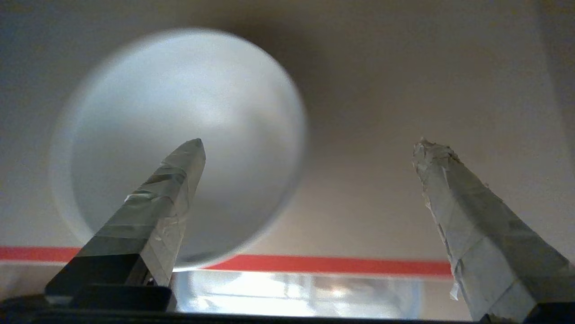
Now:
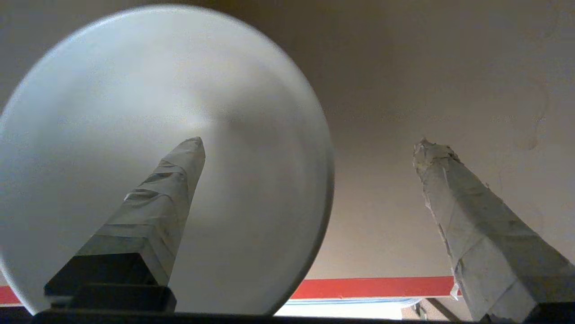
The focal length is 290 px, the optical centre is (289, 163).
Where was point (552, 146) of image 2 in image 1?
[500, 165]
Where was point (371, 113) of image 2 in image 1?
[352, 131]
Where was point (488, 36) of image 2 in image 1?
[447, 78]
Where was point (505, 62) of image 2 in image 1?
[460, 98]
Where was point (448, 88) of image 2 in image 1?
[415, 115]
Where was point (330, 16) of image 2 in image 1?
[323, 58]
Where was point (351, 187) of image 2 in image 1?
[332, 189]
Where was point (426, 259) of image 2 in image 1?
[394, 252]
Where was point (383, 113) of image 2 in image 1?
[361, 131]
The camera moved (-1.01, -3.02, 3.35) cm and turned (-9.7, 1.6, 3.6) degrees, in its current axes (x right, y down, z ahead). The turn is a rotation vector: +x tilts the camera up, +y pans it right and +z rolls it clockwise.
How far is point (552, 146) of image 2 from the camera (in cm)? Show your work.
Same point in image 1: (500, 165)
Lens distortion: small
Corrected for the turn = (500, 165) rotated by (9.7, -1.6, -3.6) degrees = (489, 103)
Disparity in x = 489 - 552 = -63 px
Pixels from centre = 489 - 289 = 200 px
Depth = (focal length * move right - pixels from centre * move ahead) / disparity = (290 * (-1.01) - 200 * 3.35) / (-63) = (-292.9 - 670) / (-63) = -962.9 / (-63) = 15.3 cm
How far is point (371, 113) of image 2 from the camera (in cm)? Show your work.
Same point in image 1: (352, 131)
Lens distortion: small
Corrected for the turn = (352, 131) rotated by (9.7, -1.6, -3.6) degrees = (342, 76)
Disparity in y = 76 - 113 = -37 px
Pixels from centre = 76 - 163 = -87 px
Depth = (focal length * move down - pixels from centre * move ahead) / disparity = (290 * (-3.02) - (-87) * 3.35) / (-37) = (-875.8 - (-291.45)) / (-37) = -584.35 / (-37) = 15.8 cm
